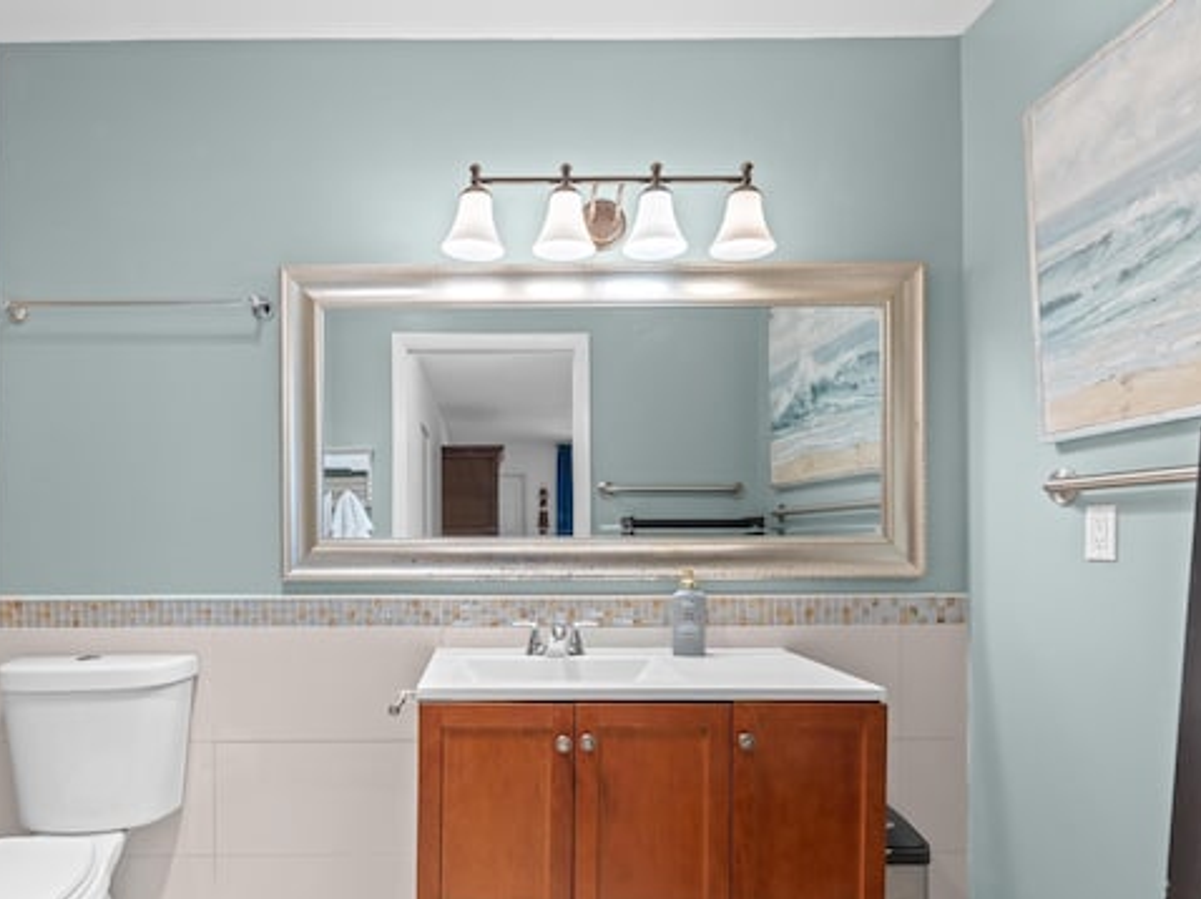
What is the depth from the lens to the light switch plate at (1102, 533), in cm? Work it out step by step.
Opposite edges: (1101, 504), (1101, 563)
Physical size across the view ~ 11.4 cm
Apparent size = 563 - 504 = 59 px
Focal length ~ 970 px
Distance = focal length * physical size / apparent size = 970 * 11.4 / 59 = 187.4 cm
